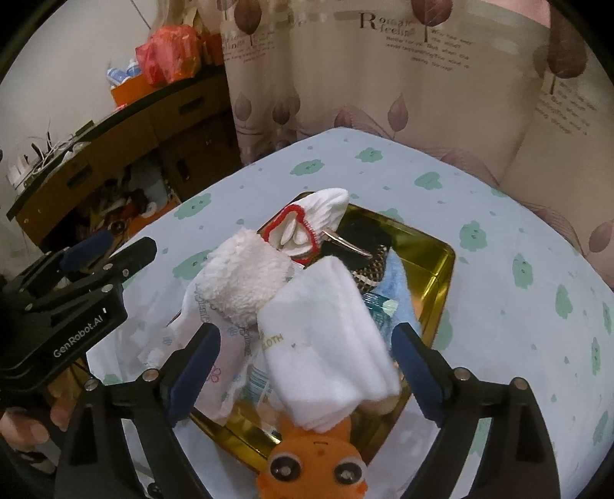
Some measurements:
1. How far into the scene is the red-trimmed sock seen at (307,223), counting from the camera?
0.189 metres
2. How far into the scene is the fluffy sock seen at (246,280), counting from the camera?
0.152 metres
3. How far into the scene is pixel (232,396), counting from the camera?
0.148 metres
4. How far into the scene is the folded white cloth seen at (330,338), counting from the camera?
0.110 metres
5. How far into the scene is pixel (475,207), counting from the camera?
0.300 metres
